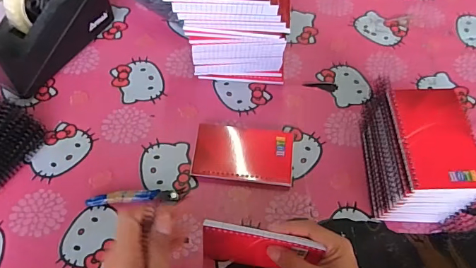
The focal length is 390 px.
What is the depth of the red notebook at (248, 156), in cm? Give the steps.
Edges: (194, 150), (292, 160)
Real size: about 13.5 cm
Apparent size = sqrt((292 - 194)^2 + (160 - 150)^2) = 99 px
Depth = focal length * real size / apparent size = 390 * 13.5 / 99 = 53.2 cm
